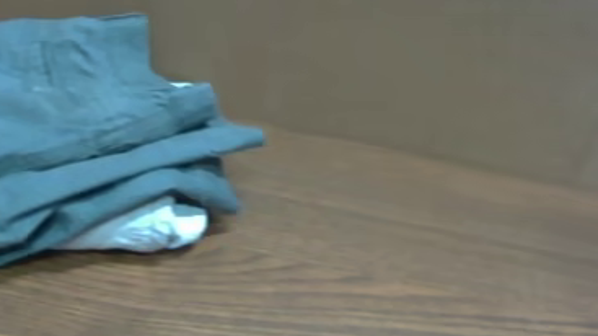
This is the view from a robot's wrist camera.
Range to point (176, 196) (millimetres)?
364
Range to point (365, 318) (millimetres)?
369
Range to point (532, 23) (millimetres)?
569
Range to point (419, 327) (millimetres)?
375
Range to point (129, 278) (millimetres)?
345
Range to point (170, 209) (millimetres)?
356
